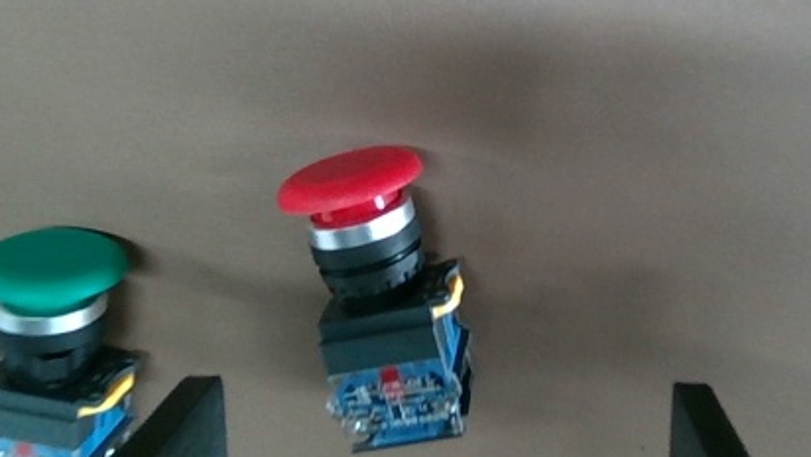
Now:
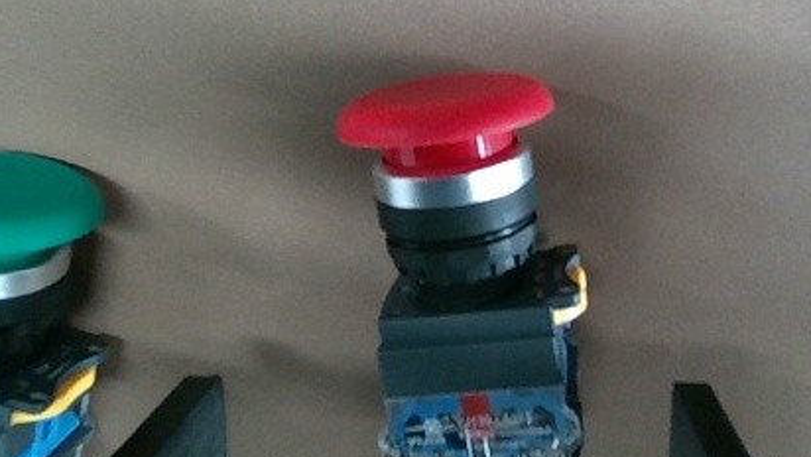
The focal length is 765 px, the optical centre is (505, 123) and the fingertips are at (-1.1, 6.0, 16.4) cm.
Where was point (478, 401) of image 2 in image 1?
[391, 372]
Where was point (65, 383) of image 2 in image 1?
[113, 385]
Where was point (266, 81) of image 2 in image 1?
[233, 163]
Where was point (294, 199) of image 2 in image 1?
[261, 243]
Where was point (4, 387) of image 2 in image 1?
[72, 391]
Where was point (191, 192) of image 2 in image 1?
[188, 244]
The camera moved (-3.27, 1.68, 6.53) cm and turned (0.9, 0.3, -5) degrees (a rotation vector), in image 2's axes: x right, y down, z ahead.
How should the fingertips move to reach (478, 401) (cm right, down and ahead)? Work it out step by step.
In image 1: (391, 372)
Lens distortion: small
With the camera's turn undone = (391, 372) rotated by (-0.9, -0.3, 5) degrees = (364, 374)
Parallax in x = 364 - 478 = -114 px
Pixels from centre = 364 - 505 = -141 px
Depth = (focal length × move right - pixels from centre × move ahead) / parallax = (765 × (-3.27) - (-141) × 6.53) / (-114) = (-2501.55 - (-920.73)) / (-114) = -1580.82 / (-114) = 13.9 cm
Right of the camera = (x - centre x) × depth / focal length = (478 - 505) × 13.9 / 765 = -0.5 cm
Down from the camera = (y - centre y) × depth / focal length = (401 - 123) × 13.9 / 765 = 5.1 cm
Offset = (right, down, depth) - fingertips = (-0.5, 5.1, 13.9) - (-1.1, 6.0, 16.4) = (0.6, -0.9, -2.5) cm
Would closing now pinch that exact spot? maybe
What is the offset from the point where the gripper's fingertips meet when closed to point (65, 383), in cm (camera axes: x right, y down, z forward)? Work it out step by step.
In image 1: (113, 385)
Lens distortion: small, but the shift is too small to rely on once the turn is undone
Estimated depth ≈ 15.3 cm
Right of the camera = (x - centre x) × depth / focal length = (65 - 505) × 15.3 / 765 = -8.8 cm
Down from the camera = (y - centre y) × depth / focal length = (383 - 123) × 15.3 / 765 = 5.2 cm
Offset = (right, down, depth) - fingertips = (-8.8, 5.2, 15.3) - (-1.1, 6.0, 16.4) = (-7.7, -0.8, -1.1) cm
Would closing now pinch that exact spot? no
